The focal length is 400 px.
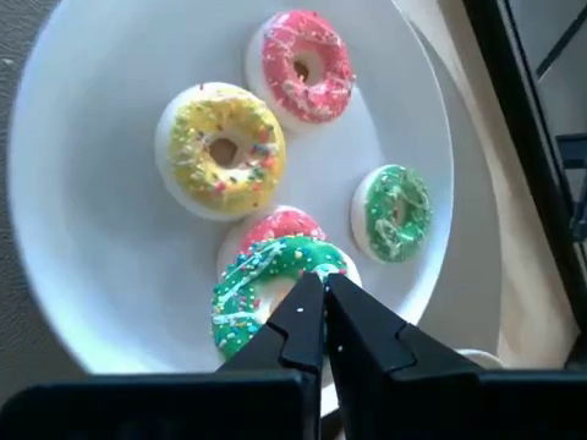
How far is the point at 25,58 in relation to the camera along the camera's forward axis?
0.401 ft

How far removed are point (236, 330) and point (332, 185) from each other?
0.307 ft

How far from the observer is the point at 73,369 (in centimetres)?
13.4

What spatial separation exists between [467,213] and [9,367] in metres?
0.258

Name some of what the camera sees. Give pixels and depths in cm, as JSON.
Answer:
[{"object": "small green donut", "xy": [394, 210], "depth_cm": 19.2}, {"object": "white plate", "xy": [76, 232], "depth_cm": 12.6}, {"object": "yellow donut", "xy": [223, 149], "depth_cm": 14.3}, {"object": "larger green donut", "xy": [258, 287], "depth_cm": 12.7}, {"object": "red donut", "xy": [302, 64], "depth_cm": 15.9}]

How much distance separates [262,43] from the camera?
0.149 m

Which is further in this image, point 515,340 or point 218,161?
point 515,340

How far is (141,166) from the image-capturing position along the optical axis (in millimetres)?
141

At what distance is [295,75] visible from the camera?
156 mm

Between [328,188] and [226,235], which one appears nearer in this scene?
[226,235]

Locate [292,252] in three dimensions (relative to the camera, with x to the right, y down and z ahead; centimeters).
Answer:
(0.0, 1.1, 13.0)

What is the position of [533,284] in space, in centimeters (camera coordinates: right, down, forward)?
(20.3, 5.5, 33.5)

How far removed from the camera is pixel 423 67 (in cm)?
19.8

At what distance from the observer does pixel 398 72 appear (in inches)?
7.77

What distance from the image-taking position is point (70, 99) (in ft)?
0.403

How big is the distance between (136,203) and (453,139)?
20.1 centimetres

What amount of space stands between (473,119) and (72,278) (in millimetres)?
257
